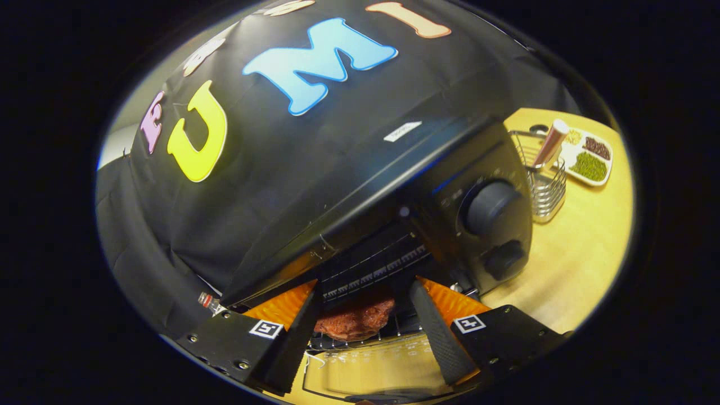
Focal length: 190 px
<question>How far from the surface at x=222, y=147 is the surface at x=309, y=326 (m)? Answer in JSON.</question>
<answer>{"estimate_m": 0.509}</answer>
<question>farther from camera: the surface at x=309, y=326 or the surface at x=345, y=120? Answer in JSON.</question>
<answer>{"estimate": "surface at x=345, y=120"}</answer>
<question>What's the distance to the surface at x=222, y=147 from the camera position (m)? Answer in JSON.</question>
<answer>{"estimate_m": 0.356}</answer>
